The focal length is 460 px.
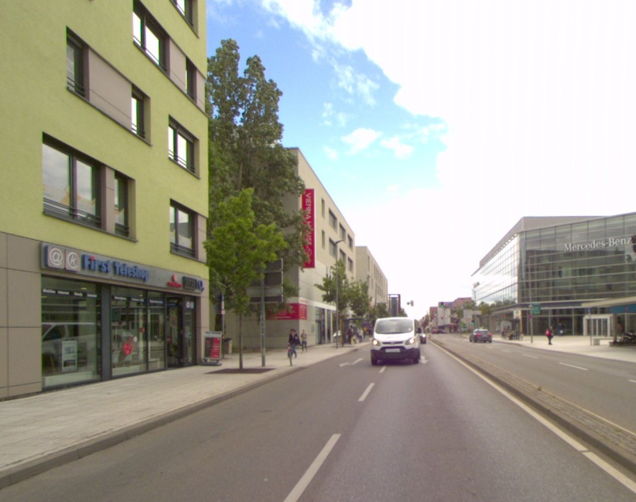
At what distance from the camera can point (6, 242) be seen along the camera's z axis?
37.1ft

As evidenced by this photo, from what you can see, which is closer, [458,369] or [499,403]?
[499,403]

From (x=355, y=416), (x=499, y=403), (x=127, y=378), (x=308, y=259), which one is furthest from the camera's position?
(x=308, y=259)

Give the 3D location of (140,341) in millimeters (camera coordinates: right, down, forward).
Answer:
(-5618, 3119, 16372)

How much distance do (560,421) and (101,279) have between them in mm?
12197

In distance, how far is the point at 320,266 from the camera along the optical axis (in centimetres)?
4212

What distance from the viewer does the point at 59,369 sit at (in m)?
16.4

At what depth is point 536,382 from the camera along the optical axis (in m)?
12.7

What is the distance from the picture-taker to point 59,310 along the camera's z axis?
2092 centimetres

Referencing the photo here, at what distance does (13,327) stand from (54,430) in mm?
3695

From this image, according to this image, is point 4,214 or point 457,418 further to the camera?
point 4,214

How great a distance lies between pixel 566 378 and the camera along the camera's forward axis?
13.8 m

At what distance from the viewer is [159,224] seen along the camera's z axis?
17.1 metres

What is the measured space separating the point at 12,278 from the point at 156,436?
18.0ft

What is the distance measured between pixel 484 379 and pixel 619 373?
6769 mm

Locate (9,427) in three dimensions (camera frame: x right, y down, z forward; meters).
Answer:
(-5.12, 3.10, 8.69)

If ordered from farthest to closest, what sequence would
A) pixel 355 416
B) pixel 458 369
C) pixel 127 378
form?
1. pixel 458 369
2. pixel 127 378
3. pixel 355 416

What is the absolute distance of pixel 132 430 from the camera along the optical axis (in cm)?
807

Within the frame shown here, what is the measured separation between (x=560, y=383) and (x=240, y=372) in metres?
10.8

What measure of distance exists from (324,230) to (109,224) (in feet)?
101

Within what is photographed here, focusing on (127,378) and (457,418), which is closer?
(457,418)

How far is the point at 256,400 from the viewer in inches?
447

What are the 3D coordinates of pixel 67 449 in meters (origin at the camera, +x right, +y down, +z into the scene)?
(-3.46, 2.86, 7.00)
